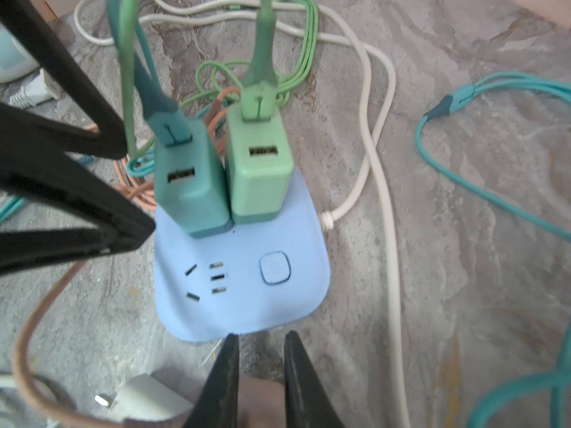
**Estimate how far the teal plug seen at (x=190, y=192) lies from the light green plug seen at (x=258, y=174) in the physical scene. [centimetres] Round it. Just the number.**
3

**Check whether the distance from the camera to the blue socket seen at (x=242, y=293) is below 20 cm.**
yes

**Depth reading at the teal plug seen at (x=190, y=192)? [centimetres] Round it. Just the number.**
10

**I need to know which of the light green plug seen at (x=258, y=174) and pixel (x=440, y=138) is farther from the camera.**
pixel (x=440, y=138)

